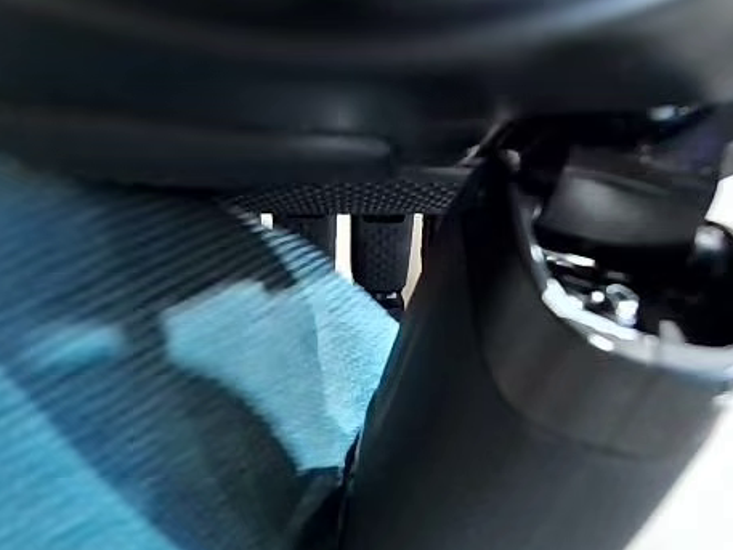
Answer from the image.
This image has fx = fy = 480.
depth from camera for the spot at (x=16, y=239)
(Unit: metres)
0.078 metres
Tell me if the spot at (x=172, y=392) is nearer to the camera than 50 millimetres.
nope
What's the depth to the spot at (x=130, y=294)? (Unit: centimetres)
8.4 centimetres
